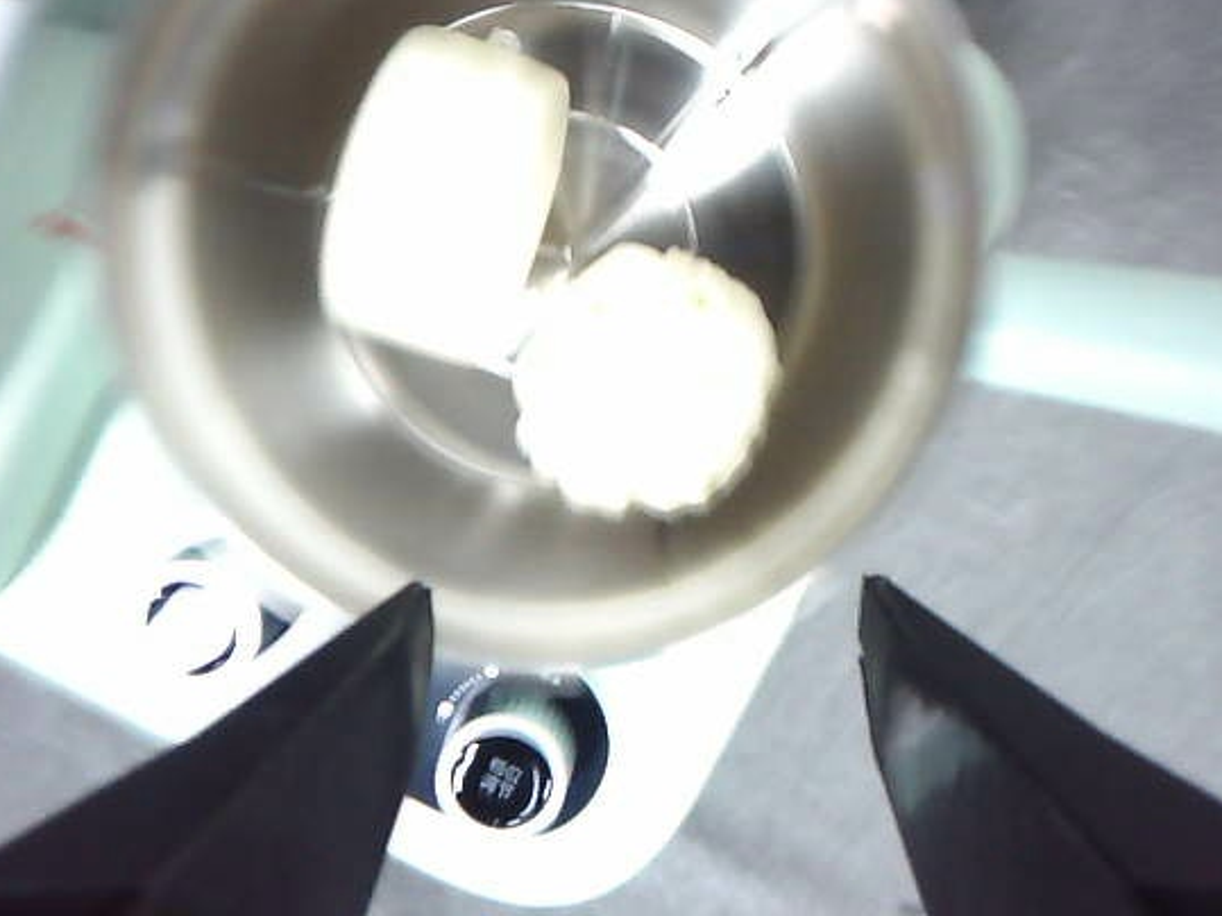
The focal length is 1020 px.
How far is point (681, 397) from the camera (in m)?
0.196
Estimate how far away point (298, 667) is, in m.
0.099
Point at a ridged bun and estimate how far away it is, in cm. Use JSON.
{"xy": [647, 379], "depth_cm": 19.6}
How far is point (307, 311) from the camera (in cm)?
20.3
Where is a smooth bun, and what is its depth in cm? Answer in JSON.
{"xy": [440, 193], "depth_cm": 18.6}
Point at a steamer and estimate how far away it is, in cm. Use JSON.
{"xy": [851, 461], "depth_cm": 18.1}
